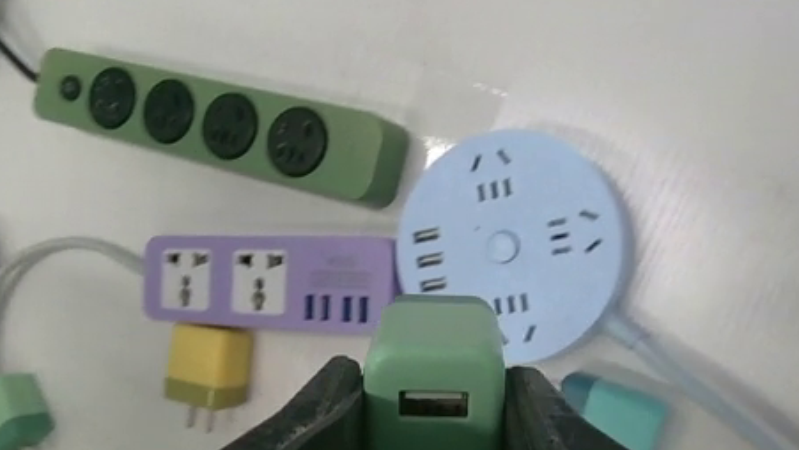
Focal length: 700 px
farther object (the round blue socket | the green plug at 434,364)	the round blue socket
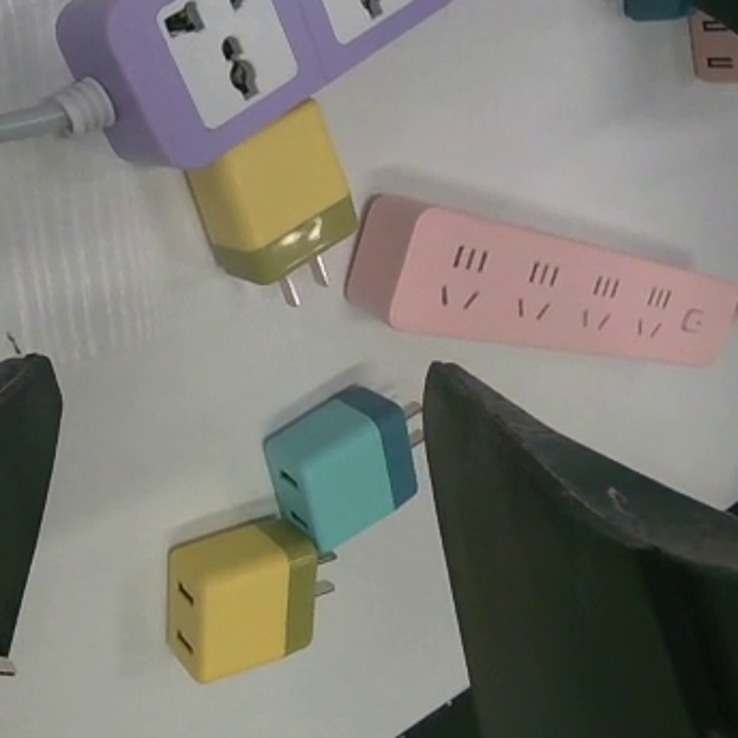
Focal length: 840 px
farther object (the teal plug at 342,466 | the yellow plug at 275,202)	the teal plug
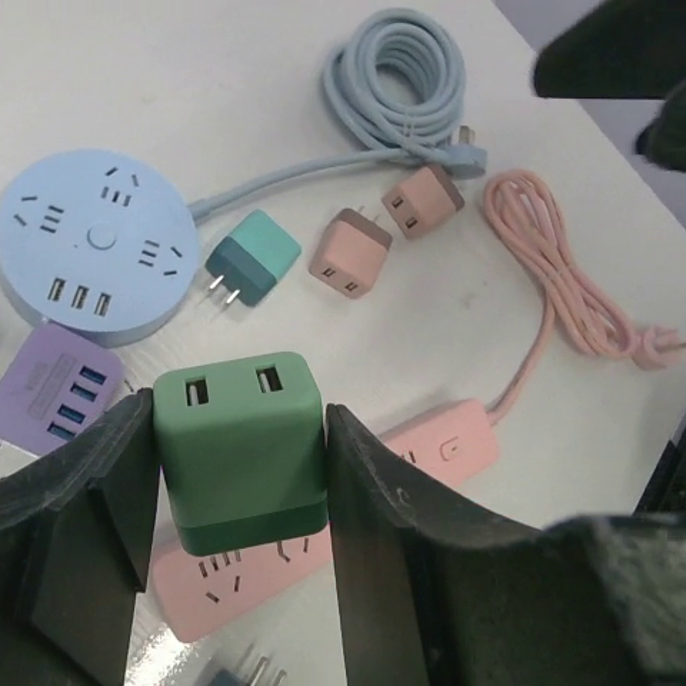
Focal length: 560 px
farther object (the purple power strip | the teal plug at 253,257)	the teal plug
